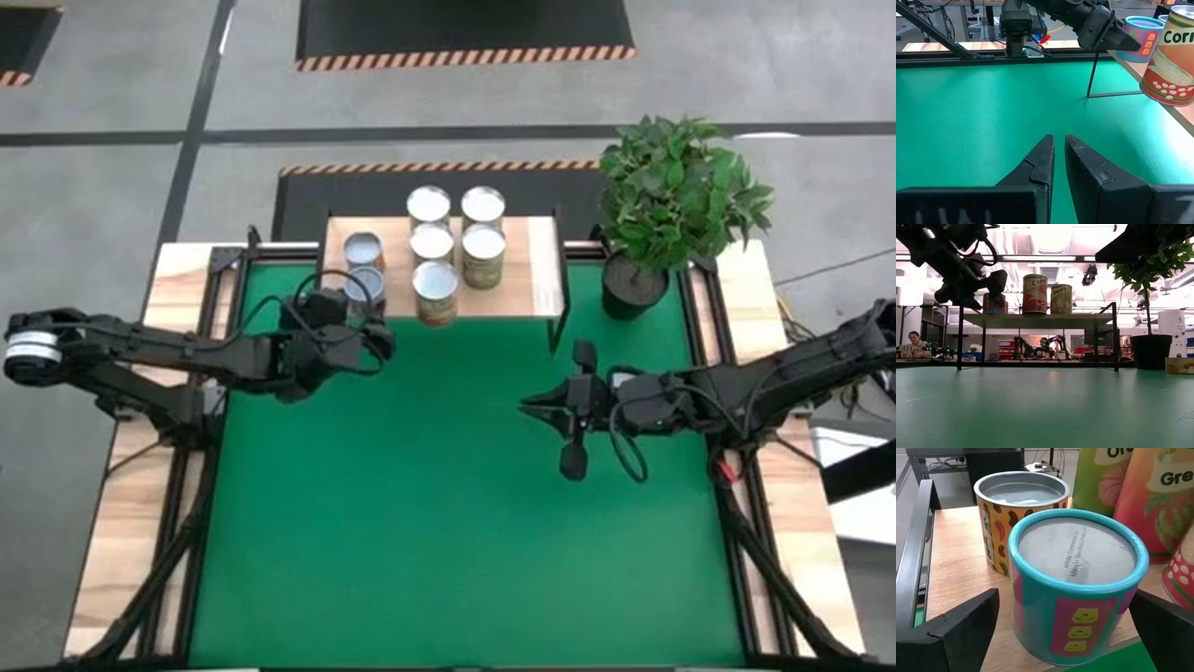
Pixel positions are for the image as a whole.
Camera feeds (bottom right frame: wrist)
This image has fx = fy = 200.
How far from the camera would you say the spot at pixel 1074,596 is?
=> 6.9 centimetres
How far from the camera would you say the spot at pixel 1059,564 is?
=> 8.2 centimetres
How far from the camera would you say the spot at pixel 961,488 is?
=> 267.6 centimetres
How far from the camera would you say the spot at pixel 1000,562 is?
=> 14.4 centimetres
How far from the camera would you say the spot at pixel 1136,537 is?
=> 9.4 centimetres
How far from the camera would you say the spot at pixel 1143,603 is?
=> 9.2 centimetres
